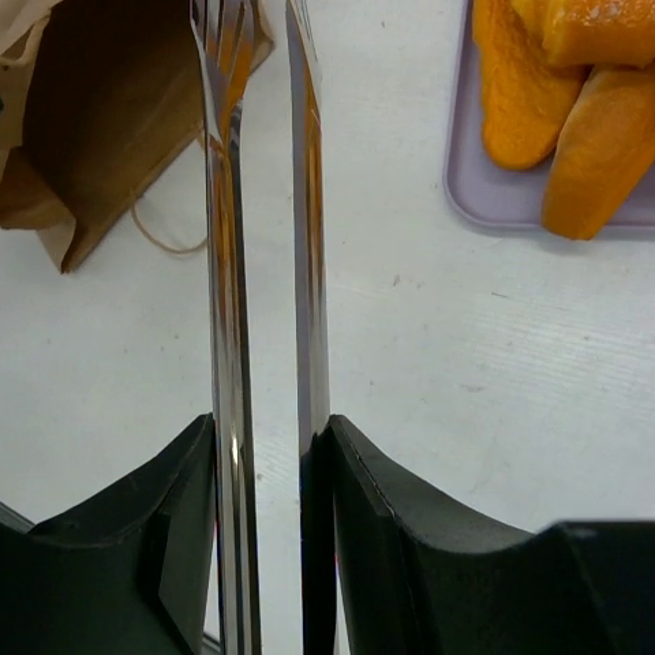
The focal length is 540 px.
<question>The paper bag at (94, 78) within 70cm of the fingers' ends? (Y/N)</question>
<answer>Y</answer>
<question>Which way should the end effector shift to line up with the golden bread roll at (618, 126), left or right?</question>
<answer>Right</answer>
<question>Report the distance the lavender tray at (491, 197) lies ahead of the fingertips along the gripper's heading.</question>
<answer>19.2cm</answer>
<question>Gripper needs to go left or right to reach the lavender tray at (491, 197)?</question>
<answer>Right</answer>
